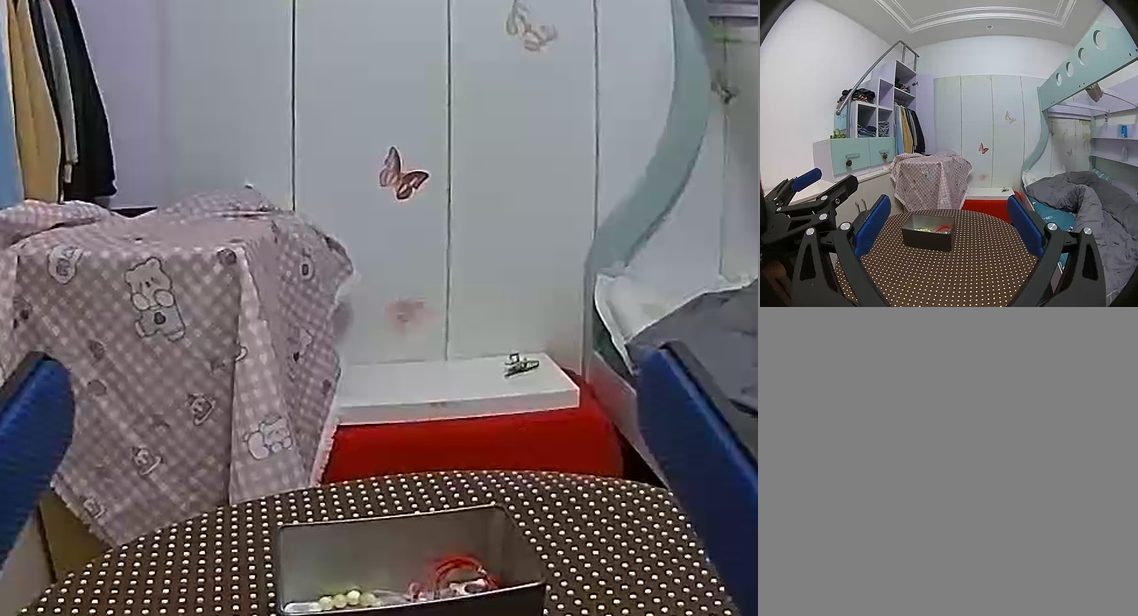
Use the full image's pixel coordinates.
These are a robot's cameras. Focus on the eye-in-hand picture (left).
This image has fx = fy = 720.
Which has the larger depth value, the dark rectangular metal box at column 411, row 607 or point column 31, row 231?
point column 31, row 231

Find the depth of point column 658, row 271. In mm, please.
1844

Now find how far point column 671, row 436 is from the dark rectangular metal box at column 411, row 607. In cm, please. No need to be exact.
27

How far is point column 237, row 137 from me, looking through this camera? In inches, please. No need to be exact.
69

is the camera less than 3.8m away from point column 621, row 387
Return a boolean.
true

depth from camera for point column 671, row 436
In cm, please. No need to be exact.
11

